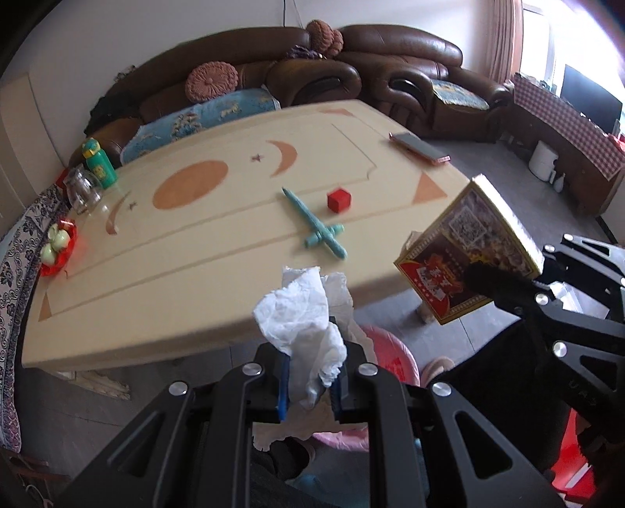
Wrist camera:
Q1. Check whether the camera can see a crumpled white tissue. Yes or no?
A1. Yes.

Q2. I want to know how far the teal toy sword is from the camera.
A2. 0.369 m.

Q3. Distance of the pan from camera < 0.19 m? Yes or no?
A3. Not visible.

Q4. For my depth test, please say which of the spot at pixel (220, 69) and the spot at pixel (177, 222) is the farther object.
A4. The spot at pixel (220, 69).

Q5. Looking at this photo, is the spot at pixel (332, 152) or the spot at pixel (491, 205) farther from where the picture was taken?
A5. The spot at pixel (332, 152).

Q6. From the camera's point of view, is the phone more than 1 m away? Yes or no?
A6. No.

